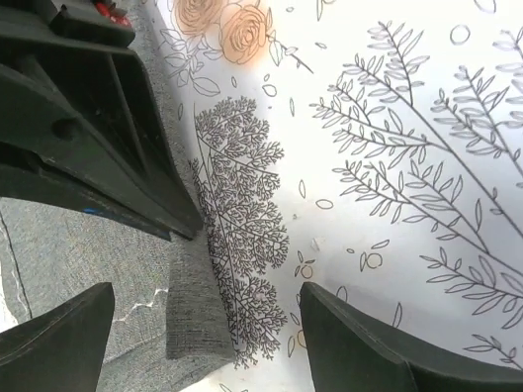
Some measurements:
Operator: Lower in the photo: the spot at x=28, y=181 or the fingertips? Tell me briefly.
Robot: In the photo, the fingertips appear lower than the spot at x=28, y=181.
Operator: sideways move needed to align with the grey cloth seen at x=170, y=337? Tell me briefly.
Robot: About 15 millimeters to the left, I think.
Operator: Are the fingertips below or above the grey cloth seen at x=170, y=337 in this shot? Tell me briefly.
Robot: The fingertips appear above the grey cloth seen at x=170, y=337 in the shot.
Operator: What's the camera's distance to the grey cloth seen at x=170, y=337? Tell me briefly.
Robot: Around 165 millimeters.
